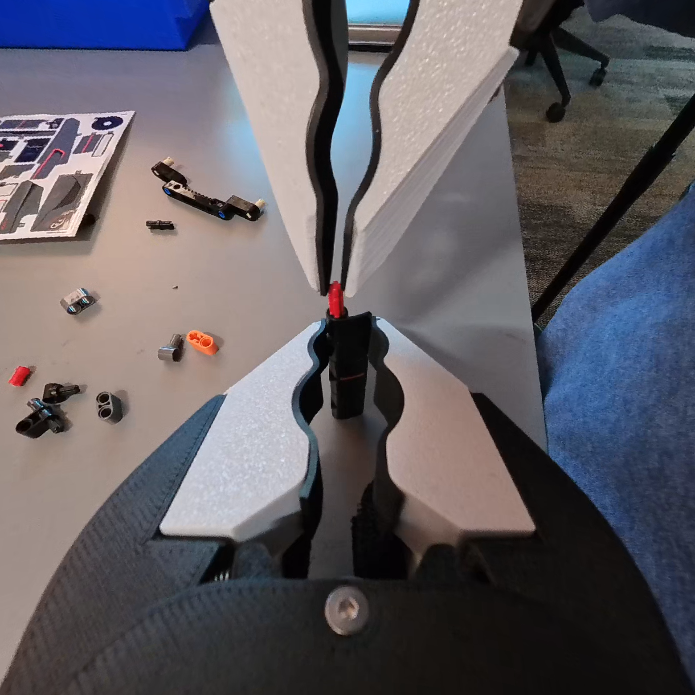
Question: Could you figure out which of the spot at 175,278 and the spot at 462,539 is farther away?
Answer: the spot at 175,278

Question: Quick one: the spot at 222,242 or the spot at 339,662, which is farther out from the camera?
Answer: the spot at 222,242

Question: Compare the depth of the spot at 445,286 and the spot at 276,400; which is closer to the camera?
Answer: the spot at 276,400

Question: Distance from camera to the spot at 678,30: does it exceed 10 centimetres?
Answer: yes

Question: how far is it the spot at 339,662 to the spot at 445,286
Write numbers in words.
Answer: twenty centimetres

Question: Estimate, in the real 3D scene, the distance from the spot at 175,278 to the spot at 678,30. Write numbers in words.
Answer: thirty-one centimetres

